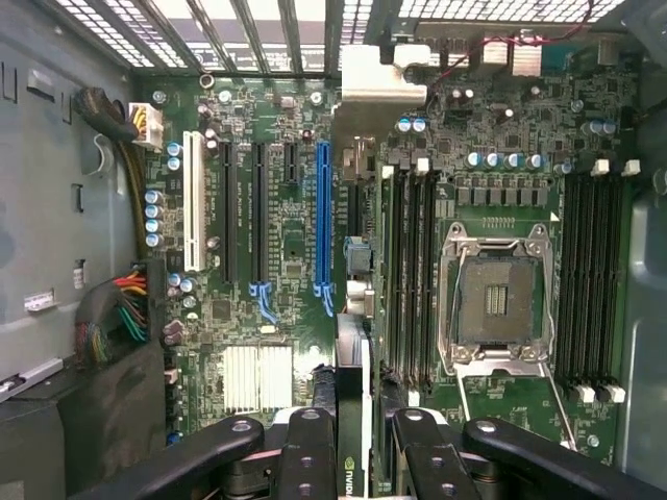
Query: Now determine: the spot at 517,356 or the spot at 444,438, which is farther from the camera?
Result: The spot at 517,356.
Query: Estimate depth: the green motherboard at 281,270.
Result: ~26.9 centimeters.
Query: Tell me the depth offset from the spot at 99,231 to the spot at 279,191.
Result: ~4.0 centimeters.
Query: Compute the depth of the spot at 246,336 in camera coordinates.
Result: ~27.1 centimeters.
Query: Of the two, the spot at 338,401 and the spot at 449,418, which one is farther back?
Result: The spot at 449,418.
Query: Find the distance between the green motherboard at 281,270 and the spot at 517,356.
Result: ~16.7 centimeters.
